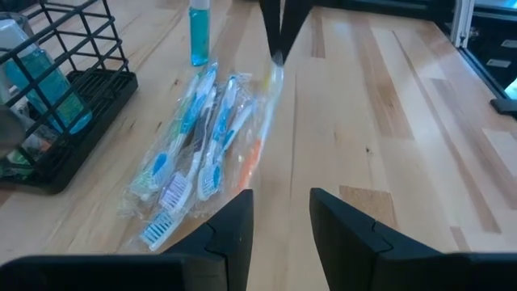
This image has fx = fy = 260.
<question>Say whether the small blue bottle at x=203, y=28 is left of the gripper.</question>
<answer>yes</answer>
<question>Sideways, where's the toothbrush at x=178, y=190 compared to the fingertips?</question>
<answer>2.7 inches to the left</answer>
<question>How far forward of the tool tip is the toothbrush at x=178, y=190, along the tool axis?</question>
<answer>2.7 inches</answer>
<question>how far forward along the gripper's pointing direction is the small blue bottle at x=203, y=28 relative to the finger tips</question>
<answer>9.7 inches</answer>
<question>Does the robot need to move its hand up or down, as its camera sees things, to point at the small blue bottle at x=203, y=28?</question>
<answer>up</answer>
